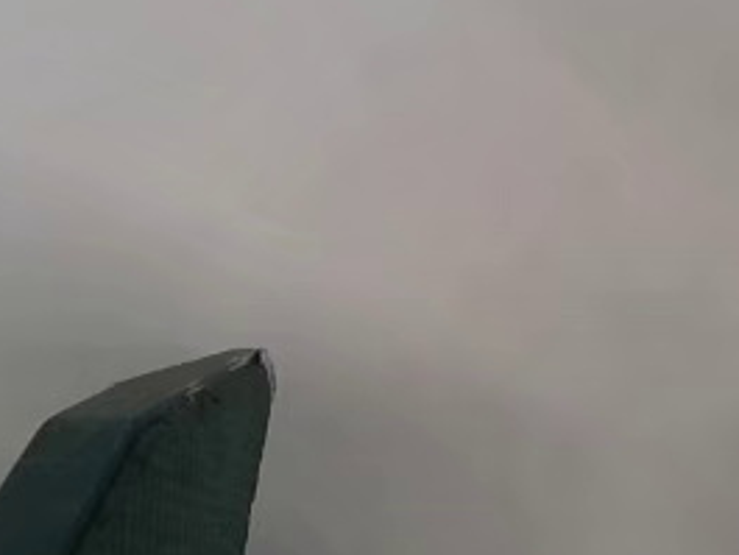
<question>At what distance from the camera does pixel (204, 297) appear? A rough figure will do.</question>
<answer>13 centimetres</answer>
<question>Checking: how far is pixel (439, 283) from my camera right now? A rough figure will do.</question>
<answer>13 centimetres</answer>
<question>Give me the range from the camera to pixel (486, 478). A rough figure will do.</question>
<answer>11 centimetres</answer>
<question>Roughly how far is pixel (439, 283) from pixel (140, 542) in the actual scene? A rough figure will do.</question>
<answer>6 centimetres</answer>
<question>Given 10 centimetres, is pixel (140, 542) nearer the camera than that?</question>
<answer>Yep</answer>
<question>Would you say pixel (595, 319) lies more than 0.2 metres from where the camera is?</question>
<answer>Nope</answer>
